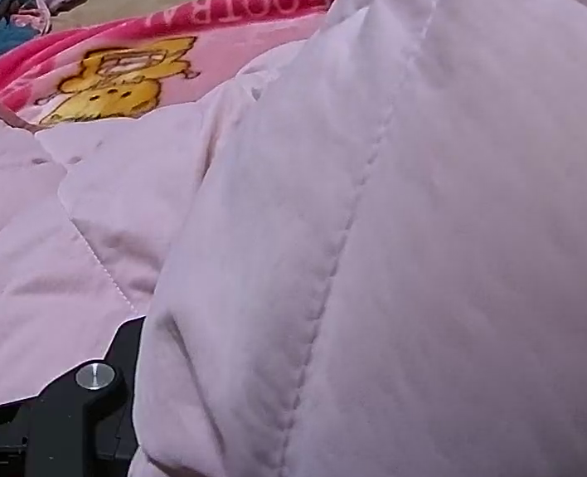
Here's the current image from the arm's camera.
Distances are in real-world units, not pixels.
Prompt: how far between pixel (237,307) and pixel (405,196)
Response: ~2.7 centimetres

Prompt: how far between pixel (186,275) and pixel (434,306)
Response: ~4.2 centimetres

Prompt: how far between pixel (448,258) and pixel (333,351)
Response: ~1.8 centimetres

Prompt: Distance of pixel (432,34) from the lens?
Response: ~6.4 centimetres

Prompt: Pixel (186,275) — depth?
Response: ~8.1 centimetres

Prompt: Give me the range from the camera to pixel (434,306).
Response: ~5.4 centimetres

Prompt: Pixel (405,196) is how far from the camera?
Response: ~5.9 centimetres

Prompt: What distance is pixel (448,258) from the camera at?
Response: ~5.4 centimetres

